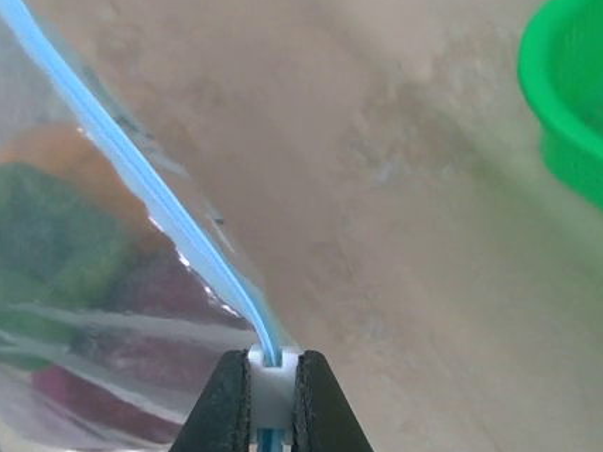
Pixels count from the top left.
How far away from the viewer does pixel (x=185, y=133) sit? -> 16.3 in.
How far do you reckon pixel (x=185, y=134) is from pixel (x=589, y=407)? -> 12.3 in.
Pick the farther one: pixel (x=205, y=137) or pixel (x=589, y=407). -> Pixel (x=205, y=137).
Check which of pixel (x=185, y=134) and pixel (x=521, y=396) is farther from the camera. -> Pixel (x=185, y=134).
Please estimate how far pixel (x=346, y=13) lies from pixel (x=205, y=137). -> 6.1 in.
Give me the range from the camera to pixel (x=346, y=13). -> 17.5 in.
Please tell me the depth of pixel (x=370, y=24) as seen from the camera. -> 17.3 in.
